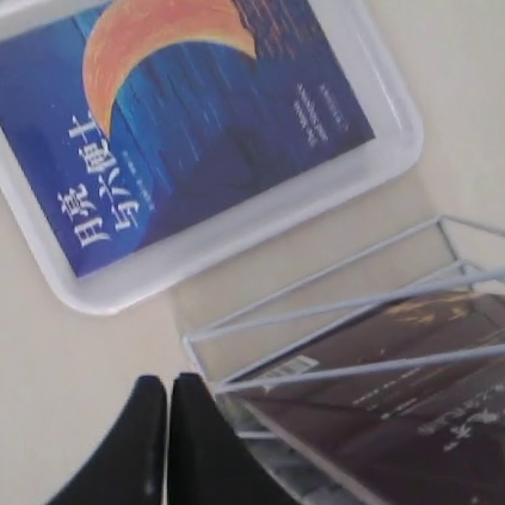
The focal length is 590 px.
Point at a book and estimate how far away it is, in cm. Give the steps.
Position in the image: (148, 116)
Endpoints: (23, 169), (318, 24)
Size in pixels = sqrt((318 - 23)**2 + (169 - 24)**2) = 329 px
Actual size ~ 21.1 cm
Distance from the camera = focal length * actual size / size in pixels = 590 * 21.1 / 329 = 37.8 cm
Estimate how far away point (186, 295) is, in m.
0.35
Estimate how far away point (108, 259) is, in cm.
33.8
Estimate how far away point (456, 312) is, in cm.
32.5
